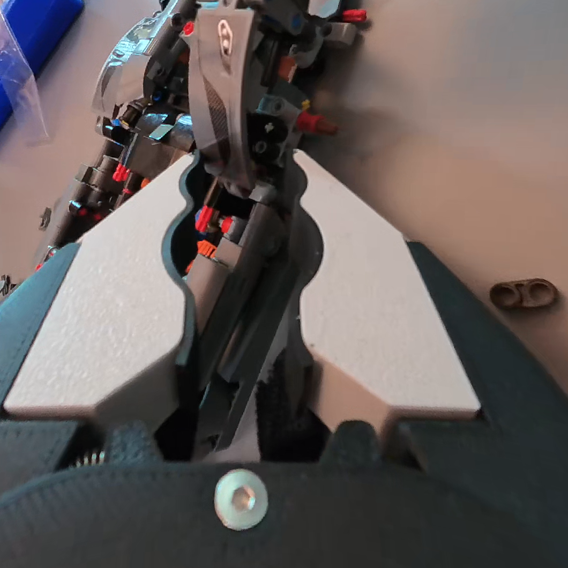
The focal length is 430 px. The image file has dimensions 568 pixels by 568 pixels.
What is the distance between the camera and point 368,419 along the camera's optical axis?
2.75 inches

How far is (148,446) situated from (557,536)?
4.9 cm

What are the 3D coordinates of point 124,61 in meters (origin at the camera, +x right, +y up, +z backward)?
(-0.074, 0.103, -0.177)

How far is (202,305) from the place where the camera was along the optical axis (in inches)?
5.68

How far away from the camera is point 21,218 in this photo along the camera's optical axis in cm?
31.3

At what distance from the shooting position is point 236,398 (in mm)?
166

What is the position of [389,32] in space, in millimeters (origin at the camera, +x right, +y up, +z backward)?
(41, 99, -156)

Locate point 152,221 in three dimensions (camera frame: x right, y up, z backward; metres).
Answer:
(-0.031, 0.015, -0.096)

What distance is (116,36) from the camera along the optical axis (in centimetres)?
26.8

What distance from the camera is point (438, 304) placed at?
0.275 ft

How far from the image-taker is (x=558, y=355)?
127 mm

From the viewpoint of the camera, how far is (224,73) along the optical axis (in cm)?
11.7

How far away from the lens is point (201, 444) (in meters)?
0.162
